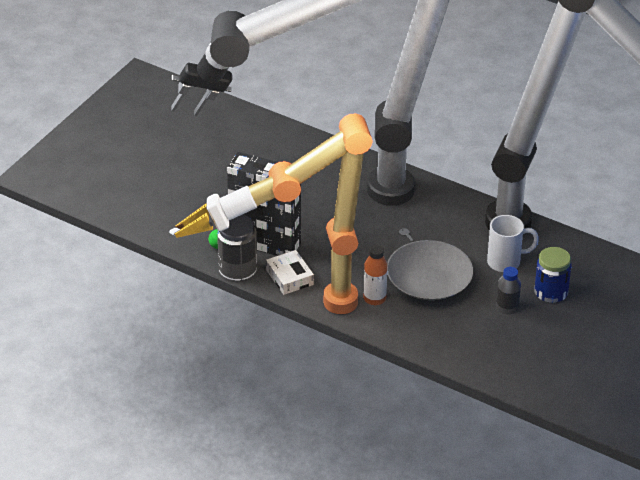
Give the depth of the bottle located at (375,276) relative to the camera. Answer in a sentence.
Along the camera's viewing axis, the bottle located at (375,276) is 4.25 meters out.
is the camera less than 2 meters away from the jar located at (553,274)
Nope
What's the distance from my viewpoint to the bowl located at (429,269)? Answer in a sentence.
The camera is separated from the bowl located at (429,269) by 4.39 meters.
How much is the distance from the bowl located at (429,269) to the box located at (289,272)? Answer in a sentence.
The segment joining the bowl located at (429,269) and the box located at (289,272) has a length of 0.31 meters.
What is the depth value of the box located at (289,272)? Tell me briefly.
The depth of the box located at (289,272) is 4.34 meters.
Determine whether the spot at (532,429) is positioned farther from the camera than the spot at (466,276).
Yep
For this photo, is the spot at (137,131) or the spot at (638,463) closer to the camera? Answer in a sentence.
Of the spot at (137,131) and the spot at (638,463), the one in front from the camera's view is the spot at (638,463).
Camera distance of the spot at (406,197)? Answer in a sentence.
From the lens, the spot at (406,197) is about 4.54 meters away.
